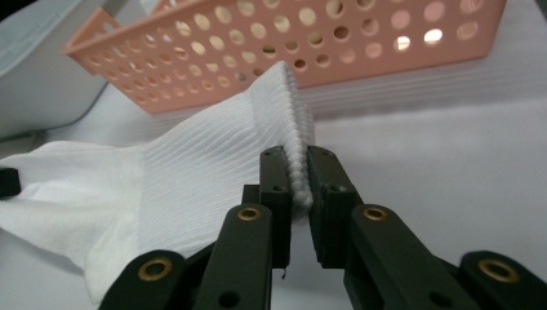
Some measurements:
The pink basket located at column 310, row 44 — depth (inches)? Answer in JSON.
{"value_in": 6.5}
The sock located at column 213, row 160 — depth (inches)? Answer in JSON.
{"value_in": 6.6}
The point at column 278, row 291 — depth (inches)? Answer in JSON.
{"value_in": 5.1}
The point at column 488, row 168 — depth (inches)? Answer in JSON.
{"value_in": 4.8}
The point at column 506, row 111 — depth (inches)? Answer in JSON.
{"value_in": 5.2}
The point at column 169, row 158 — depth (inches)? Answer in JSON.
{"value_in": 7.1}
